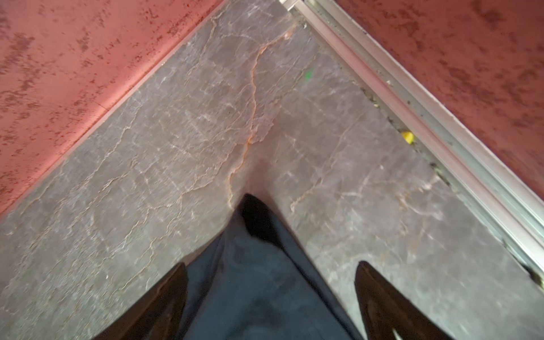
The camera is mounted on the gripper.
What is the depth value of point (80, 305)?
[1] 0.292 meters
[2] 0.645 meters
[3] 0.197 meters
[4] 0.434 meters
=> [3] 0.197 meters
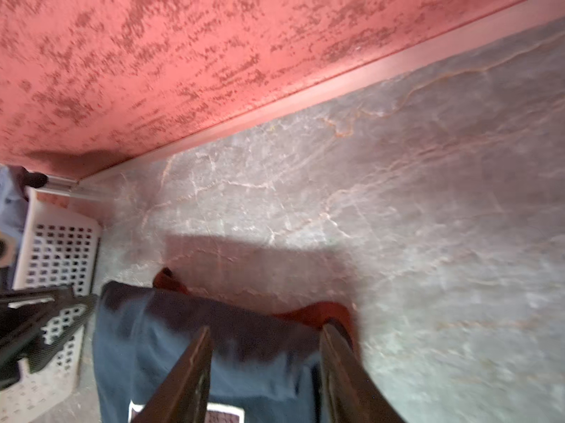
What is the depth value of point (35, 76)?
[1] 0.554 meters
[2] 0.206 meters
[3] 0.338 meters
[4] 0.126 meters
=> [2] 0.206 meters
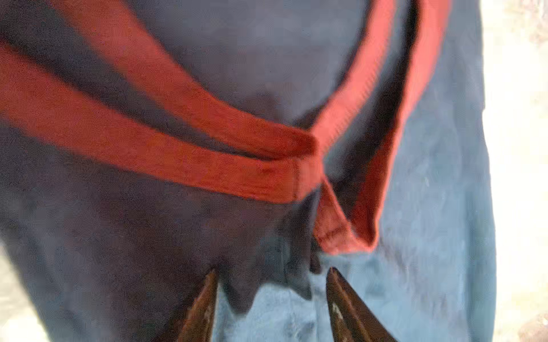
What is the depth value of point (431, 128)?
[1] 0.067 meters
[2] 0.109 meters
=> [2] 0.109 meters
